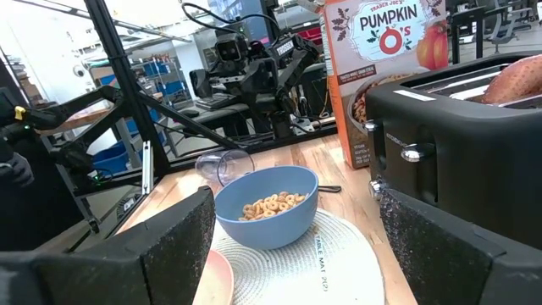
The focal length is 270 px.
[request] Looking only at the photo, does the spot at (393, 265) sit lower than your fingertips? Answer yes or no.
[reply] Yes
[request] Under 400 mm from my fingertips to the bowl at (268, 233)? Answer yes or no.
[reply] Yes
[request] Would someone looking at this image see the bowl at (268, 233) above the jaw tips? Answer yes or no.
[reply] No
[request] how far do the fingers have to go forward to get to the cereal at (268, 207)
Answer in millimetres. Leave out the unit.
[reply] 240
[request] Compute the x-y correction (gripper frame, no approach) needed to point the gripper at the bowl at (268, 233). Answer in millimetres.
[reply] left: 16, down: 143
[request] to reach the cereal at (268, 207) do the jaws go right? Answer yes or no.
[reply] No
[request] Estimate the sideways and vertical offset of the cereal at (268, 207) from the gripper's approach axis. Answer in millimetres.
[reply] left: 17, down: 151
